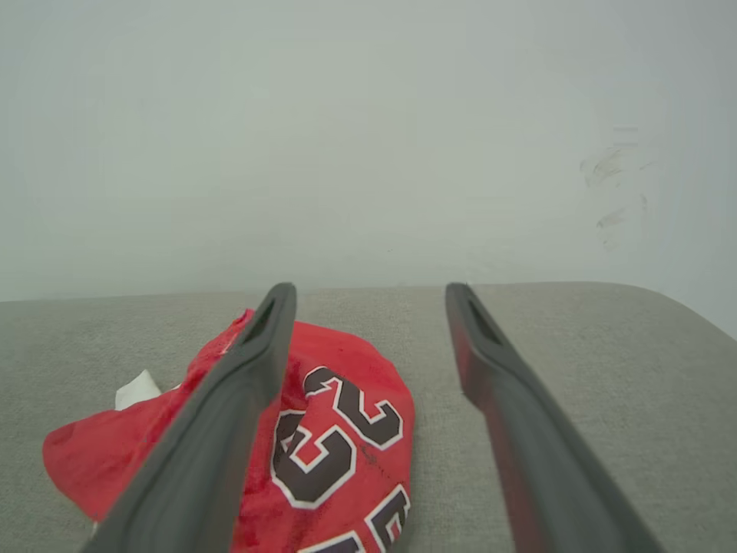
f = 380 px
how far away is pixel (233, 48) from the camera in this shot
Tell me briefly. Maybe 55.3cm.
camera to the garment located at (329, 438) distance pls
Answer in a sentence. I'd say 20.8cm.
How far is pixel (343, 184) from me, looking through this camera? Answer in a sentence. I'd estimate 62.6cm.
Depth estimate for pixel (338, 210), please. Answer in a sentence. That's 64.5cm.
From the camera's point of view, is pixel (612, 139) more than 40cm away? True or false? true
